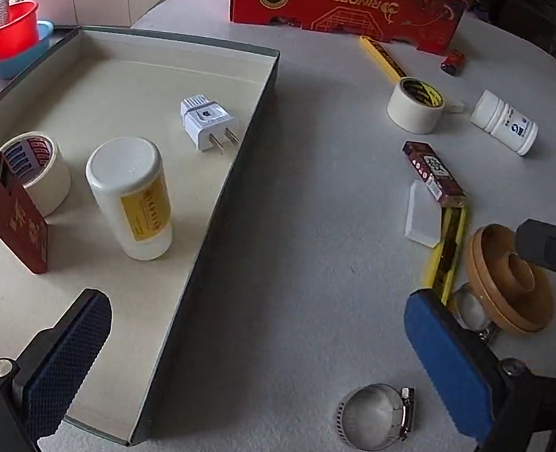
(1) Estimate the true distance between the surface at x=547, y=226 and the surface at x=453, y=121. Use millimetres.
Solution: approx 227 millimetres
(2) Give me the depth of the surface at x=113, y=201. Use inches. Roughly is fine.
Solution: 5 inches from the camera.
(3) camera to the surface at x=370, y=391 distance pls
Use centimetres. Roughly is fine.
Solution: Somewhere near 17 centimetres.
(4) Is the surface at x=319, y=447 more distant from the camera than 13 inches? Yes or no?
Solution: No
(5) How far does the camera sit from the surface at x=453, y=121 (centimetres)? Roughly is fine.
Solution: Estimated at 31 centimetres.
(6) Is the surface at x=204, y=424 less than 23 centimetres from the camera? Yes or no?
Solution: Yes
